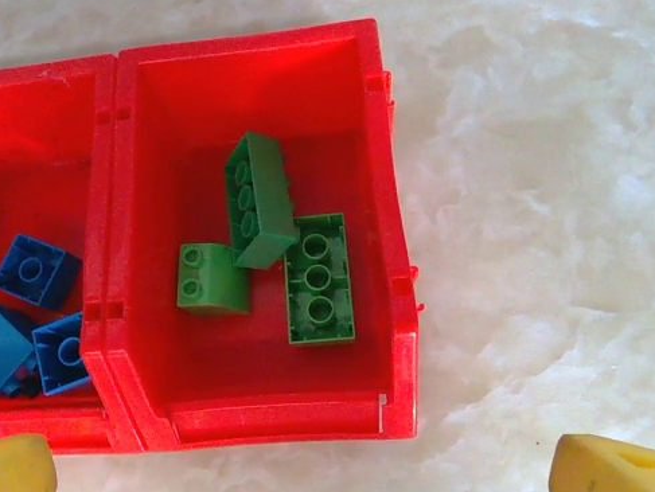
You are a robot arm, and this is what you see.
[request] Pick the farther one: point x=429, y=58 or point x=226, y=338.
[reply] point x=429, y=58
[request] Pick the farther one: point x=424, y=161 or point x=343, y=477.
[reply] point x=424, y=161
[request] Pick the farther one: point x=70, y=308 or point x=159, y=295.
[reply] point x=70, y=308
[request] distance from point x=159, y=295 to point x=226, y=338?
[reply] 5.2 cm
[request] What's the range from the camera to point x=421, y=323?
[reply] 27.3 cm
